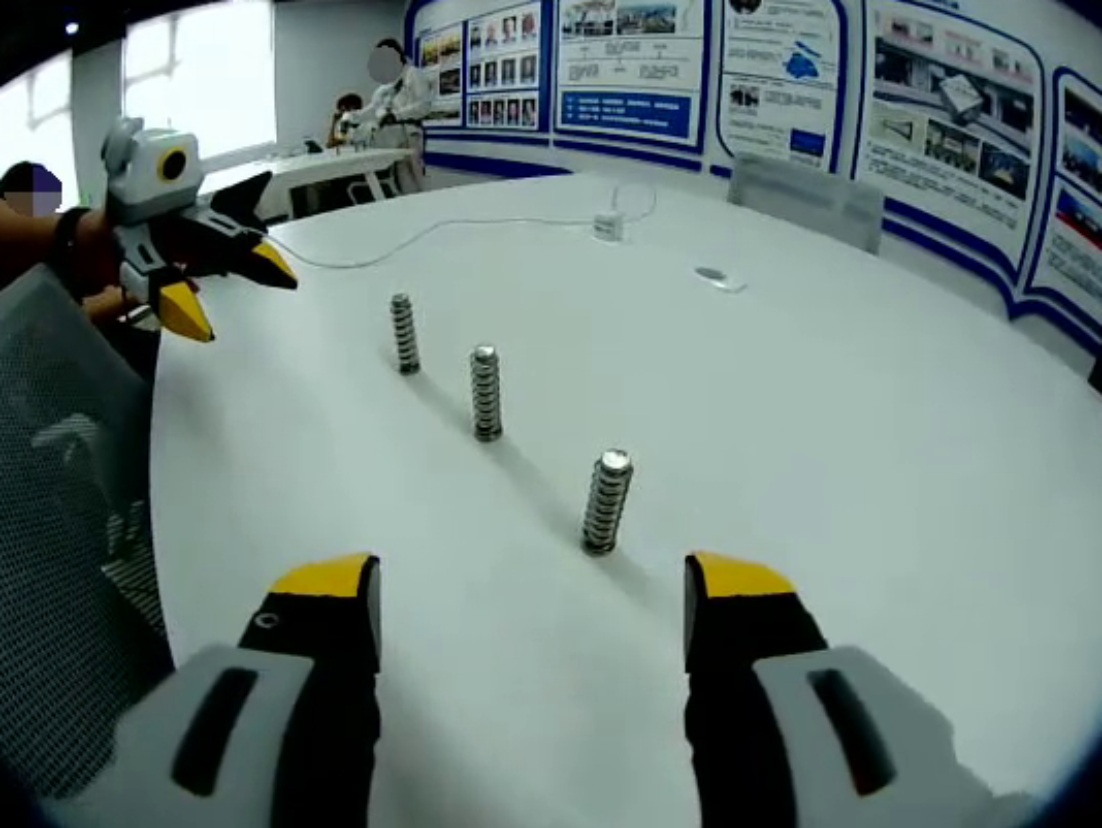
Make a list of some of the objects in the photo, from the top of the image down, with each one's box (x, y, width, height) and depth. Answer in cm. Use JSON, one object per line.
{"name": "white desk", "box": [200, 147, 211, 70], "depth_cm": 181.8}
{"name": "gray mesh chair", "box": [728, 159, 155, 95], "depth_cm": 84.2}
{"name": "small white device", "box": [592, 211, 31, 33], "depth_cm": 58.6}
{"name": "metal spring", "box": [390, 293, 31, 81], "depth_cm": 28.6}
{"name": "metal spring", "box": [471, 345, 33, 97], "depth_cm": 22.6}
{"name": "metal spring", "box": [582, 448, 52, 107], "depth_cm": 16.0}

